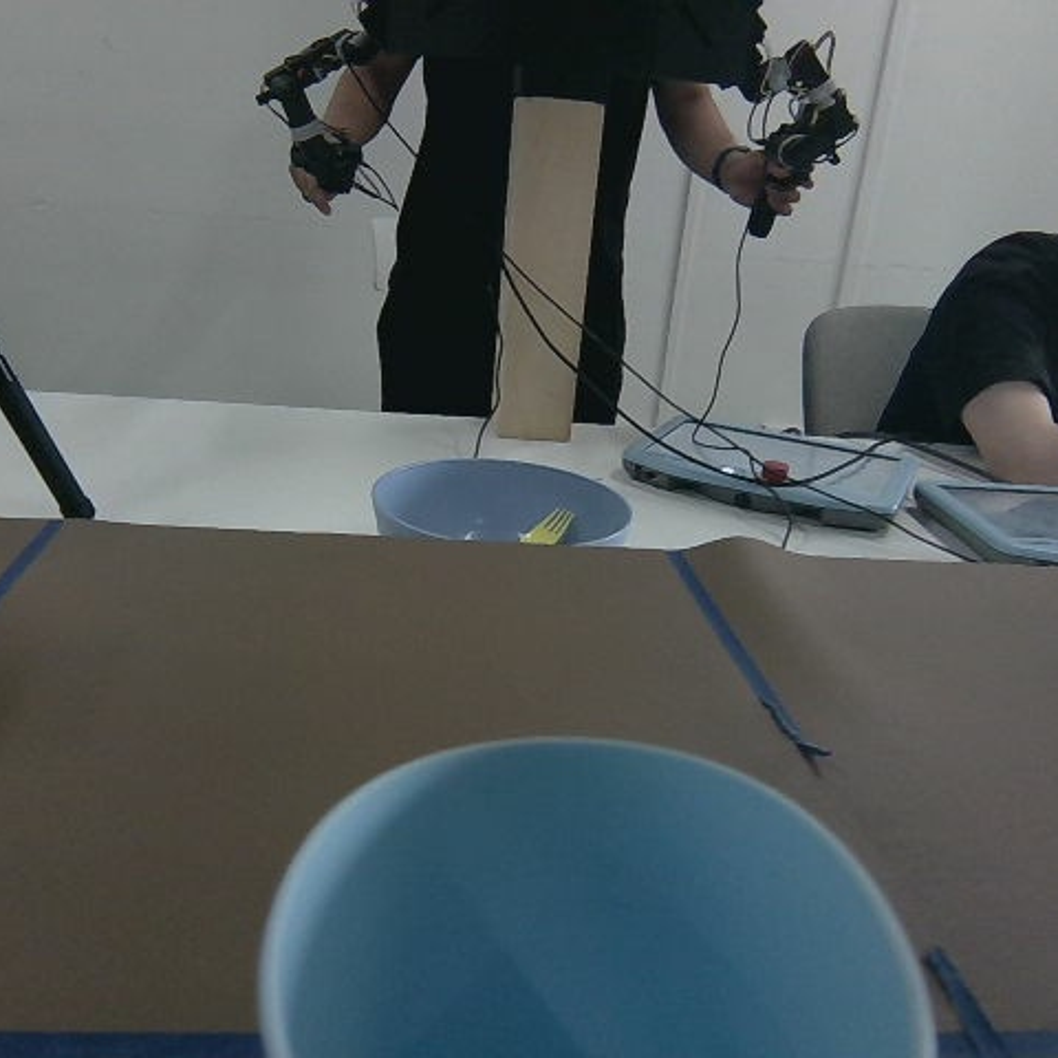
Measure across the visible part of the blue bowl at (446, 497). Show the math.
Physical size ≈ 19.3 cm
Edges: (373, 496), (626, 504)
Apparent size = √((626 - 373)² + (504 - 496)²) = 253 px
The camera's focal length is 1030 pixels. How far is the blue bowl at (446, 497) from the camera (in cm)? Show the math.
Distance = focal length × physical size / apparent size = 1030 × 19.3 / 253 = 78.6 cm
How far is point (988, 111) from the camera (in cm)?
239.7
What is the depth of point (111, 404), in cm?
125.0
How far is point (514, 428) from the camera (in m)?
1.24
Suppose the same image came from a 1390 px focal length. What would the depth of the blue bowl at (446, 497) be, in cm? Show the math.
Distance = focal length × physical size / apparent size = 1390 × 19.3 / 253 = 106.0 cm
